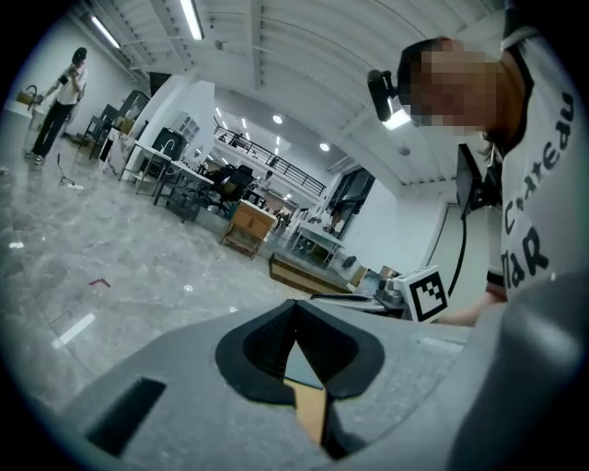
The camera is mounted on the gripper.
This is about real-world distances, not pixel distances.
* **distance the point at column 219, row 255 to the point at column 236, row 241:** 0.51 m
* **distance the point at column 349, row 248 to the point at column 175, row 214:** 4.06 m
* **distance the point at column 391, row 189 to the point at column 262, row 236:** 3.00 m
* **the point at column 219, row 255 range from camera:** 1.65 m
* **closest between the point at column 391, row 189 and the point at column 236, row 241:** the point at column 236, row 241
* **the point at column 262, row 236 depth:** 2.08 m
